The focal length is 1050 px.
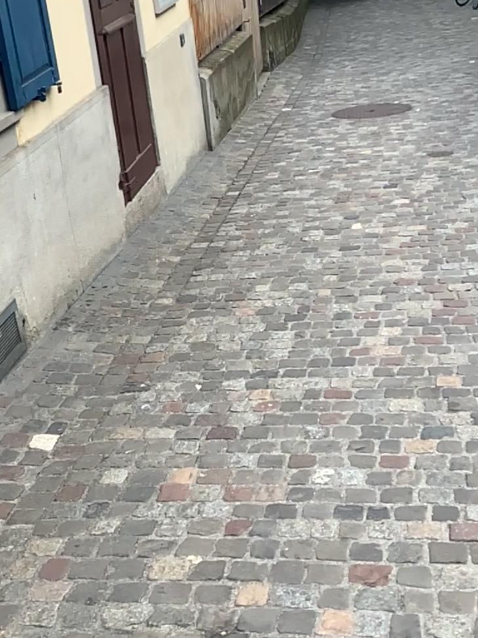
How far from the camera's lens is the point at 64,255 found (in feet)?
15.8

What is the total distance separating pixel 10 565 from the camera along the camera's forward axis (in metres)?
2.88

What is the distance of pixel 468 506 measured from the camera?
2921mm

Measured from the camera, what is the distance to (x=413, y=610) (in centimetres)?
252

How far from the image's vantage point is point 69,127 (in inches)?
195

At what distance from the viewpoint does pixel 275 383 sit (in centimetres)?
385

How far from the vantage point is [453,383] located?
3.69 meters

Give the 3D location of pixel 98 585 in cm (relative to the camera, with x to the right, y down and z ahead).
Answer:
(-36, 68, 276)

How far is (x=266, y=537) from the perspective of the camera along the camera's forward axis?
289 centimetres

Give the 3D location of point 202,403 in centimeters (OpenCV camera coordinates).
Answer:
(-13, 30, 376)

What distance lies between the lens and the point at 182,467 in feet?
10.9
